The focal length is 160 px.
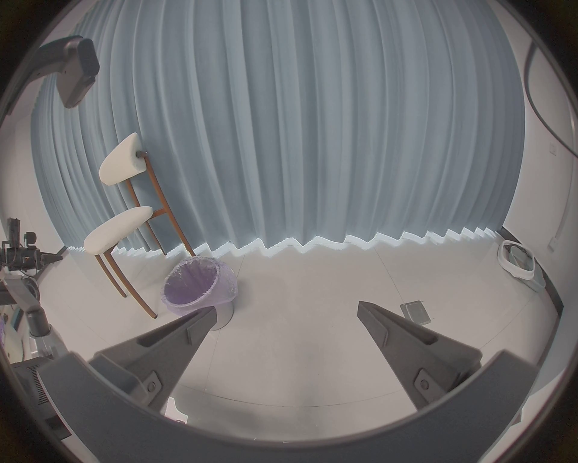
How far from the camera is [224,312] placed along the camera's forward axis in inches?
21.42

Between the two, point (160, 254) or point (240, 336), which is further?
point (160, 254)

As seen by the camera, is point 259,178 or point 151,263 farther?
point 151,263

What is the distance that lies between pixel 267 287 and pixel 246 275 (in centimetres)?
14.5

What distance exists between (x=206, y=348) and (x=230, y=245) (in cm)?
64.7

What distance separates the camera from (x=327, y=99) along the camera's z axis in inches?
21.52

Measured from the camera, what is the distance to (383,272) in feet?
2.410

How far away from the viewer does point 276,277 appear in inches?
29.74

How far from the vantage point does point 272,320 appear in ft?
1.845

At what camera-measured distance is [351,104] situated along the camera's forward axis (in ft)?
1.711

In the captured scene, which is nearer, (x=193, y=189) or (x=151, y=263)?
(x=193, y=189)

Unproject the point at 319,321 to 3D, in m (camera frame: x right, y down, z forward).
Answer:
(0.123, 0.347, 0.551)

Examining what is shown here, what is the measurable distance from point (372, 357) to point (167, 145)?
4.320 feet

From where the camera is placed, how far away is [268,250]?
92.8 cm

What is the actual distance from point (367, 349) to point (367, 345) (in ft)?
0.049

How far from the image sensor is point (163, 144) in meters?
0.626

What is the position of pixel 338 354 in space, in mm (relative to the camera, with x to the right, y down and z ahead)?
(171, 419, 433)

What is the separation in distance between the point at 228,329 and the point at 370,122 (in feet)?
3.497

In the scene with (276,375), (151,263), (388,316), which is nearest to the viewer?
(388,316)

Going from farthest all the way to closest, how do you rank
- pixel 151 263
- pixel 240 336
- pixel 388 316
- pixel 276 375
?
1. pixel 151 263
2. pixel 240 336
3. pixel 276 375
4. pixel 388 316

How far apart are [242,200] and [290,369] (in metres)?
0.796

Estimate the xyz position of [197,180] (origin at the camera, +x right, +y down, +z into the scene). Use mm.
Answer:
(-480, -271, 727)

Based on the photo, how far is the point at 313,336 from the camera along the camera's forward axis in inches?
19.59
